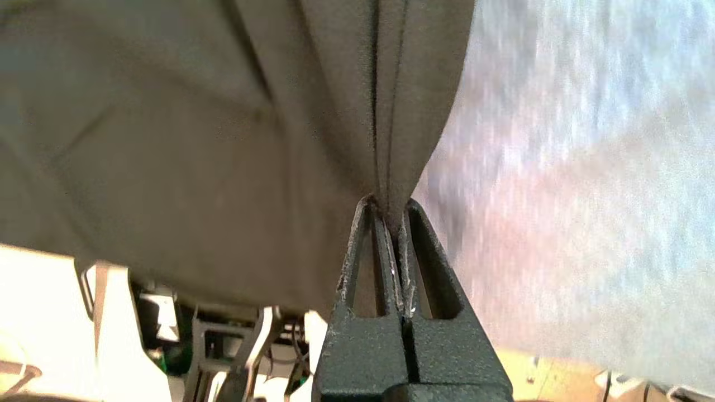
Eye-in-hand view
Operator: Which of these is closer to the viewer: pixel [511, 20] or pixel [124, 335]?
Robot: pixel [511, 20]
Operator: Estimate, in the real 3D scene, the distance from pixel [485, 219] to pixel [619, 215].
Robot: roughly 4.9 centimeters
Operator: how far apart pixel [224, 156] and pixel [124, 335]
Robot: roughly 70.1 centimeters
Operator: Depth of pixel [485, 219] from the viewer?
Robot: roughly 14.5 centimeters
